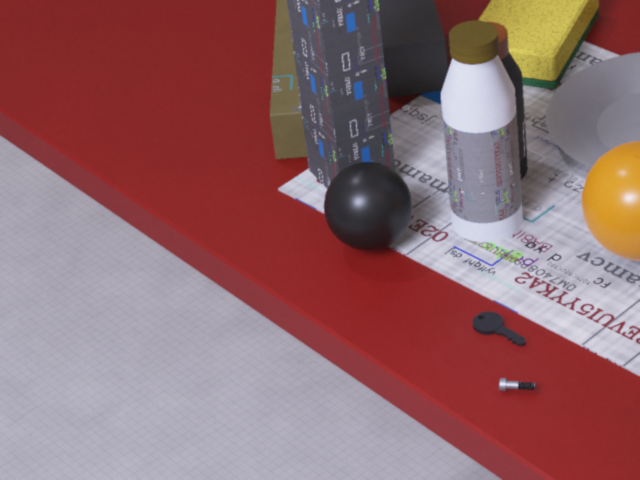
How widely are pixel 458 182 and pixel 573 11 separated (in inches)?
9.25

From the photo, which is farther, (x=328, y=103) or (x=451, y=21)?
(x=451, y=21)

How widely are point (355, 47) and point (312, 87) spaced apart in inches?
1.94

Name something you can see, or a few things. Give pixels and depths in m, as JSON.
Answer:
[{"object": "box", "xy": [412, 47], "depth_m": 1.555}, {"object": "sponge", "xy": [543, 34], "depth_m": 1.570}]

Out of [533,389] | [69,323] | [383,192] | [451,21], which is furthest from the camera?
[69,323]

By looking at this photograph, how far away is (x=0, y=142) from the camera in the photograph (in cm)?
291.6

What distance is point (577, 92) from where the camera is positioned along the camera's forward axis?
5.045 feet

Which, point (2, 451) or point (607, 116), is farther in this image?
point (2, 451)

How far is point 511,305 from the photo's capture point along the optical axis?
1.380 m

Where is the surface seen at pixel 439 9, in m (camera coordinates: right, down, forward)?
(0.089, -0.172, 1.670)

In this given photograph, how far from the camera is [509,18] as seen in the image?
1.592 m

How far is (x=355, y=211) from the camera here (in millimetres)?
1403

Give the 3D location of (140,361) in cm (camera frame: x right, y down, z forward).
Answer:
(-20.2, 13.7, 252.7)

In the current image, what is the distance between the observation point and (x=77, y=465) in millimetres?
2398

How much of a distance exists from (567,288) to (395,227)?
0.115m

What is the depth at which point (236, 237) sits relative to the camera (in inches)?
57.79

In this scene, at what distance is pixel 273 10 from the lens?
1693 millimetres

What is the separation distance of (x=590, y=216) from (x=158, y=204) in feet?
0.994
